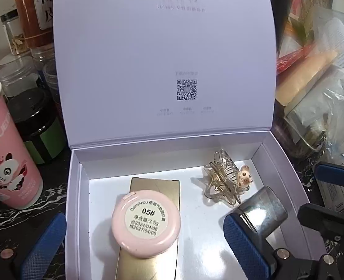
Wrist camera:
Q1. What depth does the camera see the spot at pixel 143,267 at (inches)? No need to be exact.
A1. approximately 5 inches

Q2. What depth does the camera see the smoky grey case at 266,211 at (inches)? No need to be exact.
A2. approximately 6 inches

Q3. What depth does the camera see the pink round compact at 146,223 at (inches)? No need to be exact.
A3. approximately 5 inches

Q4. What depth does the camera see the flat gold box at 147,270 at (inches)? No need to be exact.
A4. approximately 4 inches

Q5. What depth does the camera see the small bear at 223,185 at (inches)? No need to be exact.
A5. approximately 8 inches

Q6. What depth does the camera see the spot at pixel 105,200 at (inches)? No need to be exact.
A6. approximately 7 inches

